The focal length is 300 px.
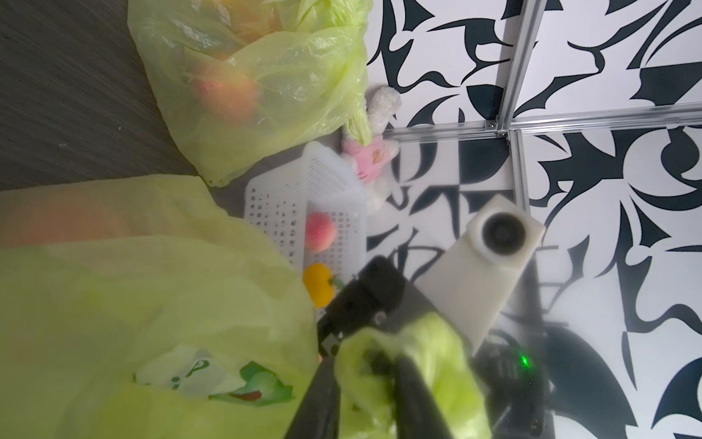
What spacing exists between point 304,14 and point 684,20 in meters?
0.68

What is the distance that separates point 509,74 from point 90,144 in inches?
27.64

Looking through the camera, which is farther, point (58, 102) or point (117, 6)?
point (117, 6)

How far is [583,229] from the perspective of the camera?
70.0 cm

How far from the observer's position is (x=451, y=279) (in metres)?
0.17

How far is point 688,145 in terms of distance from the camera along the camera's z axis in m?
0.68

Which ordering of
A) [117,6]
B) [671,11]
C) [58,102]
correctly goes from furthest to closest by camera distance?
[671,11] → [117,6] → [58,102]

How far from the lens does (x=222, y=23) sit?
269 mm

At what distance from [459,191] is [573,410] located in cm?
50.7

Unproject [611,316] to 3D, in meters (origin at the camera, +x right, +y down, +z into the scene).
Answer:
(0.564, 0.194, 0.643)

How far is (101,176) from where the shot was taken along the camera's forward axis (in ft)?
0.77

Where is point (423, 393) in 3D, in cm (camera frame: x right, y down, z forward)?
(1.8, 4.0, 7.6)

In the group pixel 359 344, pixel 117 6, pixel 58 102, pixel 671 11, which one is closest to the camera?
pixel 359 344

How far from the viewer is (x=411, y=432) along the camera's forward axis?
6.7 cm

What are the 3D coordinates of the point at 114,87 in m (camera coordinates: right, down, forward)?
(-0.185, -0.098, 0.241)

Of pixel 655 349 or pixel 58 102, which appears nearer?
pixel 58 102

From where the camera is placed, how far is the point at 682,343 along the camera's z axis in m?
0.60

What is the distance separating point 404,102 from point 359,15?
53.2cm

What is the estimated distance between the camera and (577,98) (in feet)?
2.27

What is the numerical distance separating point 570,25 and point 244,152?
2.015 ft

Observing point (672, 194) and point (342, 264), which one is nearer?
point (342, 264)

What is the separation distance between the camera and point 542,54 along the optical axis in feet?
1.94

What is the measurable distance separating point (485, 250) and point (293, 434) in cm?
13.6
